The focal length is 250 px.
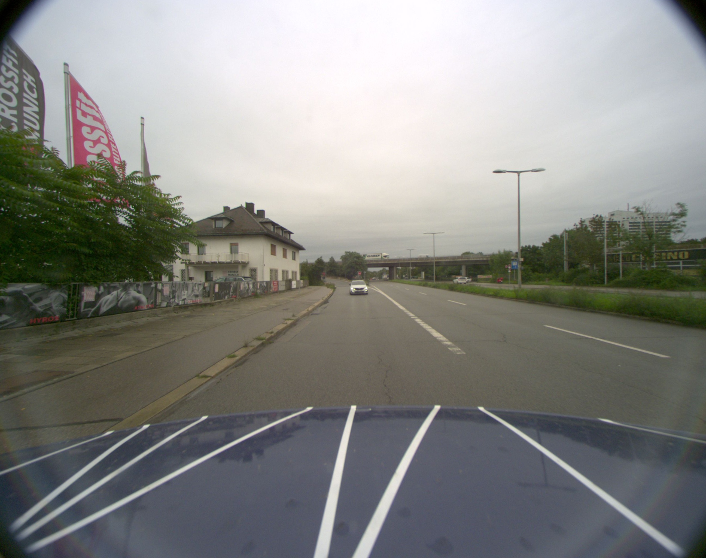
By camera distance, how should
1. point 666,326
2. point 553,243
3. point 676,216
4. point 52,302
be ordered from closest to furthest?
point 52,302, point 666,326, point 676,216, point 553,243

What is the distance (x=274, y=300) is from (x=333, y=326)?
9.25 meters

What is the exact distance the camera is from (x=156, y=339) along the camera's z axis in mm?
6476

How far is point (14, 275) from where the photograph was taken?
515 centimetres

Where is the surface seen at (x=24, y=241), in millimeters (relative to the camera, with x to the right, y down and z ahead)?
(-6920, -847, 5208)

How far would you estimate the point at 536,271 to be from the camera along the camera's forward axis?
1716 inches

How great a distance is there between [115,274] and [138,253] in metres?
0.92

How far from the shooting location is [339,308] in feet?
47.7

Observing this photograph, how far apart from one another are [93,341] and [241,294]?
9561mm

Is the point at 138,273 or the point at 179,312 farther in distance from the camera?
the point at 179,312

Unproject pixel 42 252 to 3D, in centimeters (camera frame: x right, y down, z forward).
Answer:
(-740, -70, 589)

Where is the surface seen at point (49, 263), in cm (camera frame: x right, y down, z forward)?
(-717, -43, 583)

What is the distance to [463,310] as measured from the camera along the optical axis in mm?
10785

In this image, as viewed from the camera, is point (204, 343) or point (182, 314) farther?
point (182, 314)

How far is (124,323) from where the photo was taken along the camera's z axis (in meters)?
7.73

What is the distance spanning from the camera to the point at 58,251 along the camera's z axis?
5717mm

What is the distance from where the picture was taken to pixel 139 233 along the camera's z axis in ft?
25.1

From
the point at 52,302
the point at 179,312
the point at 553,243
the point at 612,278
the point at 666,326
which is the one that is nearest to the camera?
the point at 52,302

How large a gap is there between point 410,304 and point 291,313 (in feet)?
21.2

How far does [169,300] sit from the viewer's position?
31.4 feet

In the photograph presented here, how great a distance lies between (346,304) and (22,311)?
13106mm

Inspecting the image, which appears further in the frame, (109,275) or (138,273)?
(138,273)

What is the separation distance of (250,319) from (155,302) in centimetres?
328
